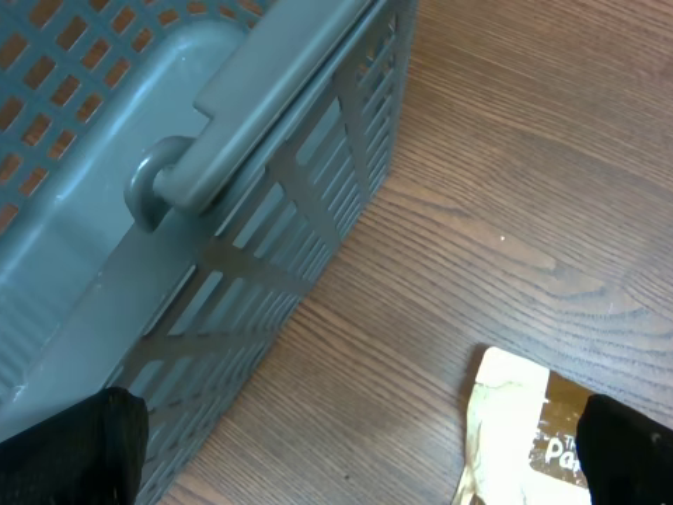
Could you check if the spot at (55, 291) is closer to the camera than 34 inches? Yes.
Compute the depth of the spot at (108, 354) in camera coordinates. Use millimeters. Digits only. 115
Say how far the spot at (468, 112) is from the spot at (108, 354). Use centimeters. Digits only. 34.0
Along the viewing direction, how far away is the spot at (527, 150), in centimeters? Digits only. 36.0
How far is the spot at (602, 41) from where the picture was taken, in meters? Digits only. 0.368
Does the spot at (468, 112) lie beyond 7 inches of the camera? Yes.
